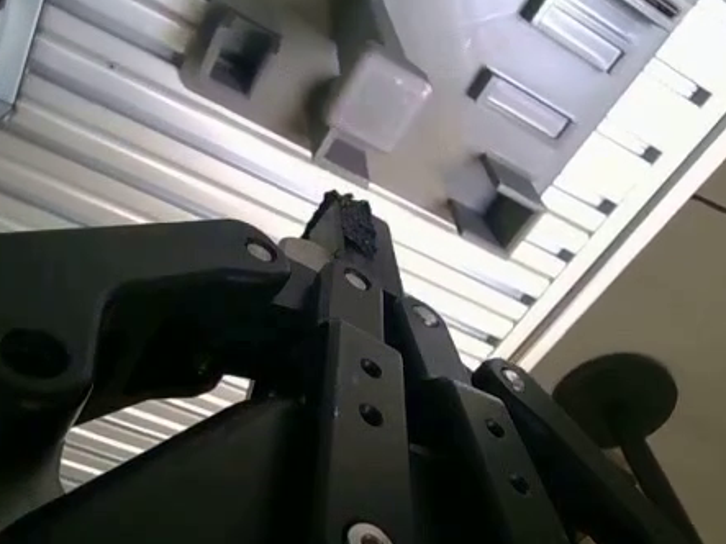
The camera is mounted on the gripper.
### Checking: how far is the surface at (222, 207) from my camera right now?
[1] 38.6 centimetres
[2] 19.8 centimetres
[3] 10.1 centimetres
[1] 38.6 centimetres

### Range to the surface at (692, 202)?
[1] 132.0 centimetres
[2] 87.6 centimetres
[1] 132.0 centimetres

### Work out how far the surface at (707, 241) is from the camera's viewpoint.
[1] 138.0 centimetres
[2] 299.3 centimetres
[1] 138.0 centimetres

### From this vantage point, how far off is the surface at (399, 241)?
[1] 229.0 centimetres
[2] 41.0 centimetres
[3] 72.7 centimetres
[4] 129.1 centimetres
[2] 41.0 centimetres

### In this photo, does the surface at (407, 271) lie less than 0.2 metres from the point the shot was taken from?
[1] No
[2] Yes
[1] No

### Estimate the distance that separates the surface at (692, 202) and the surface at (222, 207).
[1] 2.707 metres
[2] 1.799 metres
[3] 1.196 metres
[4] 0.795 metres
[3] 1.196 metres

